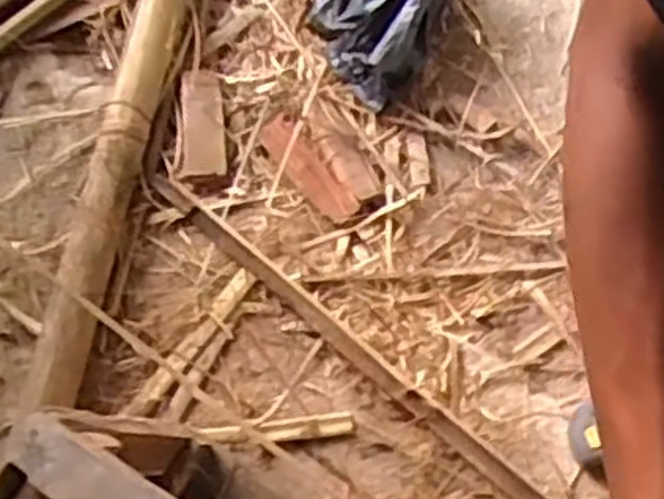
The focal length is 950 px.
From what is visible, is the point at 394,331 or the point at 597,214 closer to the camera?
the point at 597,214

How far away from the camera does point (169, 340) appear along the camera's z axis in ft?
4.75

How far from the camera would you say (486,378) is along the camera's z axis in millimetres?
1381

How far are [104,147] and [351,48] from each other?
1.350 ft

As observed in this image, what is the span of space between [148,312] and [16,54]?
482 millimetres

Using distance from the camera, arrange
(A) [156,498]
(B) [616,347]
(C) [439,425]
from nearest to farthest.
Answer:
(B) [616,347] < (A) [156,498] < (C) [439,425]

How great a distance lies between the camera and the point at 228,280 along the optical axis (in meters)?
1.46

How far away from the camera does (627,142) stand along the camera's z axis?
1.296ft

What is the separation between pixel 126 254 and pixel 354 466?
0.47m

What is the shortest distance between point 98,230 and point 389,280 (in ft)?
1.45

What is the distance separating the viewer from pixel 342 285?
144.9 centimetres

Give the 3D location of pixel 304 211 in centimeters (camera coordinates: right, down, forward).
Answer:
(-4.1, -5.9, 148.5)

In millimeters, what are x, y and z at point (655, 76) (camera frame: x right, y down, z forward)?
(131, -70, 371)

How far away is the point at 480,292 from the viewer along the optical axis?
142.4cm

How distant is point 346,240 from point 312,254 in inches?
2.28

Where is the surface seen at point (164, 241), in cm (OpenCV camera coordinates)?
(-25.4, -1.2, 148.4)

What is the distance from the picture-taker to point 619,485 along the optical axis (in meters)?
0.41

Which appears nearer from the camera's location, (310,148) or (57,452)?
(57,452)

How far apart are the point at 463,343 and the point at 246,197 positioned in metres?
0.41

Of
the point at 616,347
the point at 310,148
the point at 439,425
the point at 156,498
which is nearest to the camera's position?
the point at 616,347

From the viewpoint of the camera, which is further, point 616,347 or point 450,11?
point 450,11

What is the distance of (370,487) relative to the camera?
135.6 centimetres

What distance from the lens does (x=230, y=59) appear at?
157.4 centimetres
